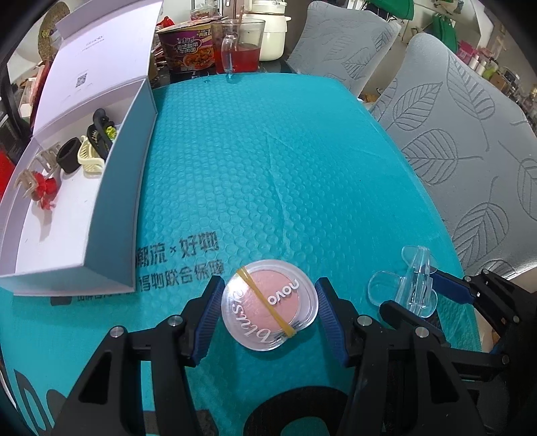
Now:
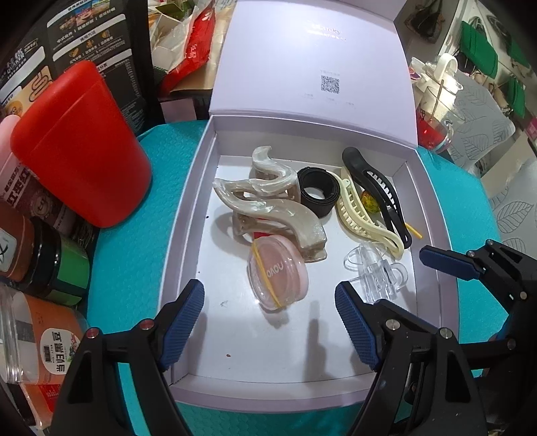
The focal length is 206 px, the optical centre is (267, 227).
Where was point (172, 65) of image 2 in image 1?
[28, 113]
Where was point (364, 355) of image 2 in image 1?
on the gripper
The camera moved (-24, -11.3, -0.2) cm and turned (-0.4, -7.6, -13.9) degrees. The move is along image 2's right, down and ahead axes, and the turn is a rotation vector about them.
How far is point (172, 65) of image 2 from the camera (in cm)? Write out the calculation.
In image 1: (28, 113)
Lens distortion: too large to triangulate
Depth by eye ≈ 16.6 cm
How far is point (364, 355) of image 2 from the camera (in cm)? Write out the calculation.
In image 1: it moves with the camera, so can't triangulate
Depth by eye ≈ 6.8 cm
